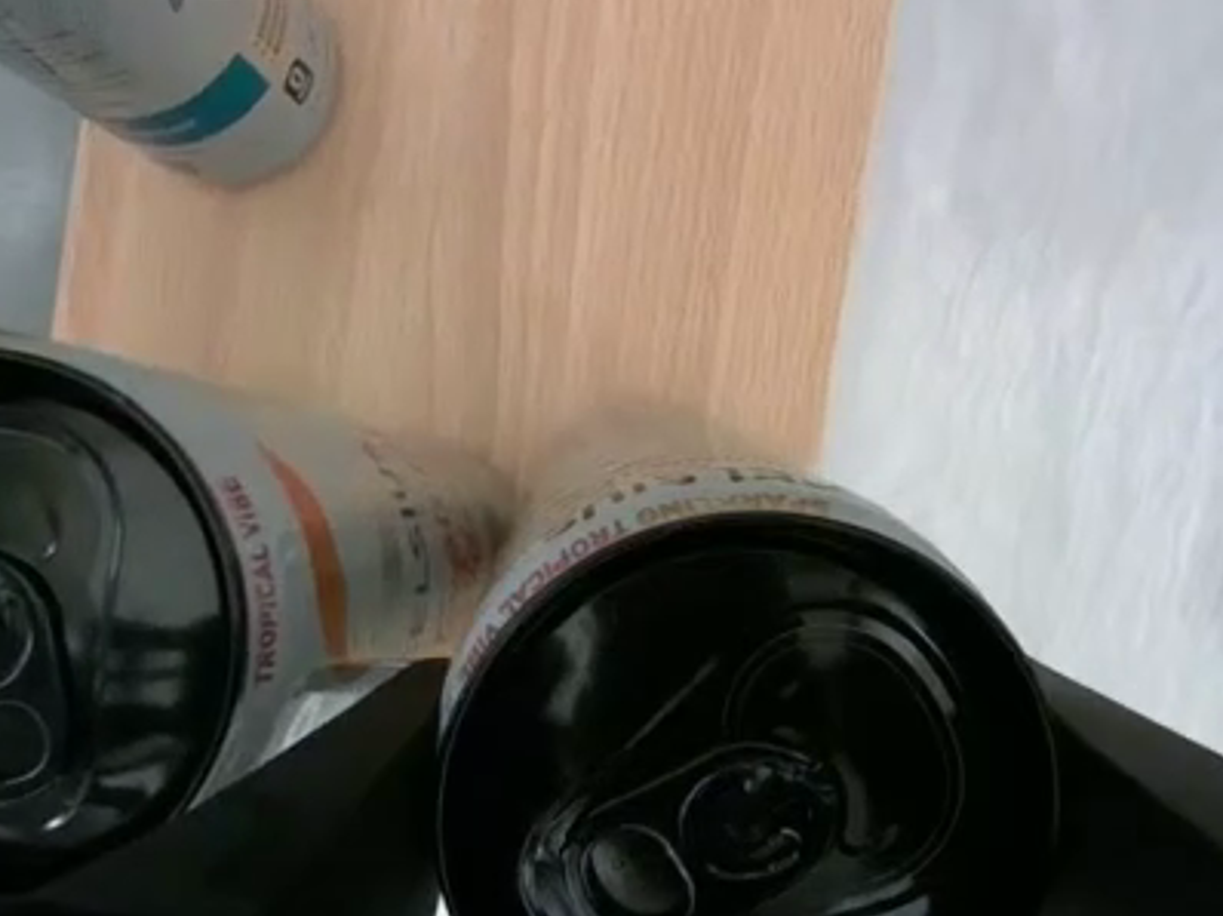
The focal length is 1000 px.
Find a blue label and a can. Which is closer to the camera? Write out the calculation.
Blue label: pixel (216, 106), depth ≈ 20.3 cm
Can: pixel (751, 809), depth ≈ 8.4 cm
Compare the depths: 8.4 < 20.3
Closer: can
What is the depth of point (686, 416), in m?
0.234
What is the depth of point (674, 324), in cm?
23.6
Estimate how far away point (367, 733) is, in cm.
8.4
